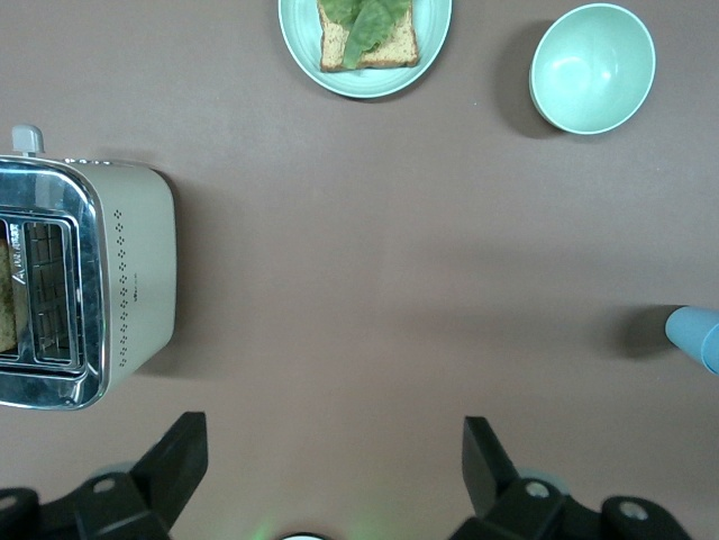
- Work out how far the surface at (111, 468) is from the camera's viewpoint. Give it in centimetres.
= 65.9
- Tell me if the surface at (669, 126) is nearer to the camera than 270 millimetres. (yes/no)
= No
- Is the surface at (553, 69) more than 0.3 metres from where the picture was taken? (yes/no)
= Yes
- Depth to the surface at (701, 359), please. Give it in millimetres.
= 524
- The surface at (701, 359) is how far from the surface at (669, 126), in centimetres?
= 29.0
